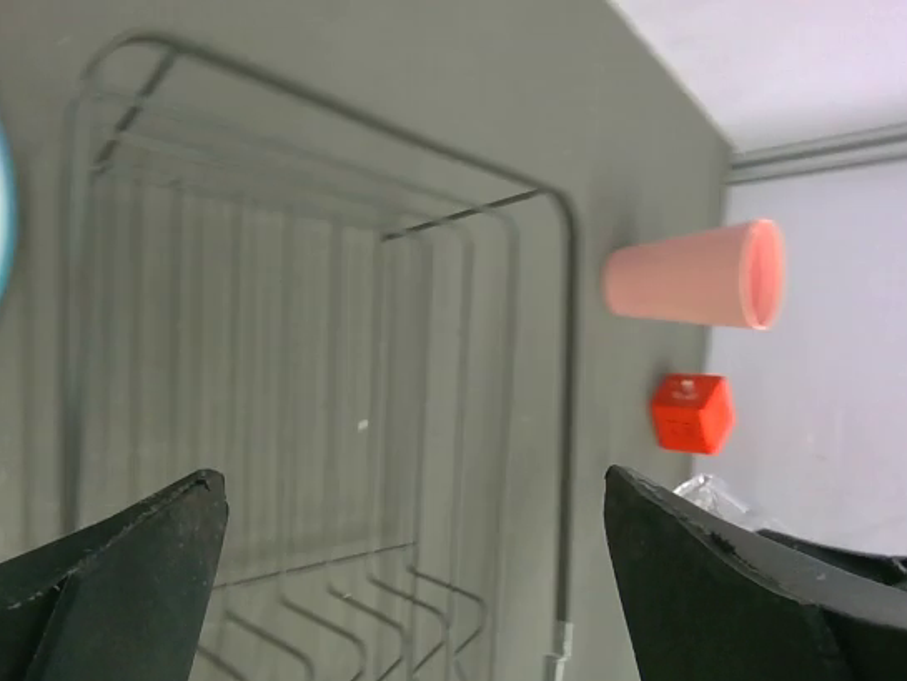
Where would you grab the dish rack at pixel (293, 290), its right or left side, to pull it out toward the nearest side edge of the image? -> Left.
If only the right half of the picture were kept, would the pink cup be cropped out? -> No.
To slide the pink cup to the nearest side edge of the photo, which way should it move, right or left? -> Right.
